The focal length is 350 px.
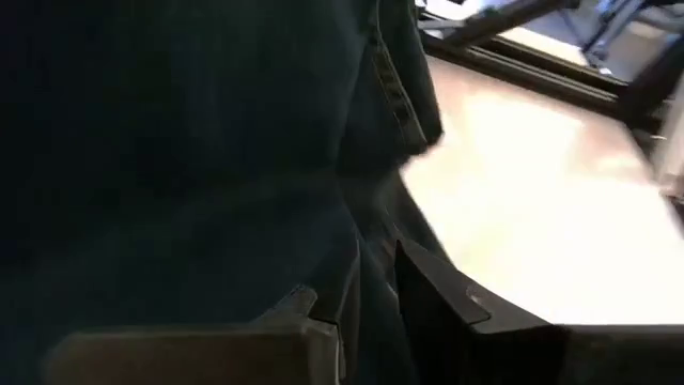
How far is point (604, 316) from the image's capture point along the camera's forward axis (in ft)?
0.72

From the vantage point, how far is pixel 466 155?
0.949 ft

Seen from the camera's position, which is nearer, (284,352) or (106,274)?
(284,352)

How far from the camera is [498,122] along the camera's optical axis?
0.34m

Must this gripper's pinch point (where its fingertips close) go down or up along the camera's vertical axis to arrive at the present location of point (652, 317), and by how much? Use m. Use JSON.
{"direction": "down", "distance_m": 0.062}

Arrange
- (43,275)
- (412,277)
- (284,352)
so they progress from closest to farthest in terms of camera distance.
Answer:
(284,352) < (412,277) < (43,275)

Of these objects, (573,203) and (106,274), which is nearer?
(106,274)

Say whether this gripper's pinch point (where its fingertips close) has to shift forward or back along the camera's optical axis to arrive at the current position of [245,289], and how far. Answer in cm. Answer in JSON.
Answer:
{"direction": "forward", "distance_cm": 4.0}

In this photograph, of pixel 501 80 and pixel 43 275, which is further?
pixel 501 80

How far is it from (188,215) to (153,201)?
0.050 ft

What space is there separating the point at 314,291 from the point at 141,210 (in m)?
0.11

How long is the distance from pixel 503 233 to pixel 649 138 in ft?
0.92

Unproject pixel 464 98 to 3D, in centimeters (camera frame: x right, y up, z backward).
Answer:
(11.9, 9.8, -34.5)

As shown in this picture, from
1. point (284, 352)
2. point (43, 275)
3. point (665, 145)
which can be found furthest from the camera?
point (665, 145)

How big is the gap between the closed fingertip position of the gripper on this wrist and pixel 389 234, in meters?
0.08

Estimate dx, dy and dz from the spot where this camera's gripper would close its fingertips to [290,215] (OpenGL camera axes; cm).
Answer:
(-3.7, 1.0, -5.8)

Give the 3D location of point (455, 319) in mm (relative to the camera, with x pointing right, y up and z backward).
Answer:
(19, -21, -60)

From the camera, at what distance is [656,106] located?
38.1cm

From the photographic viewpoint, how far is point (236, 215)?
0.16 meters

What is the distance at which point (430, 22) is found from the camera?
14.91 inches

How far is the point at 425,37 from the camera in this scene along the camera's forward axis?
0.37 m

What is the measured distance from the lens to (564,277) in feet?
0.77

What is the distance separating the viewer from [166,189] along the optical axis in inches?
5.77

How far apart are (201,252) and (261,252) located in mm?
26

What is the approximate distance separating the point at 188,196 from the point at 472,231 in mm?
179

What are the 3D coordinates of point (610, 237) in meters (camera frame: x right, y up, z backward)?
(0.211, -0.033, -0.272)

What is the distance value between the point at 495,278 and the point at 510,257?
2.5 cm
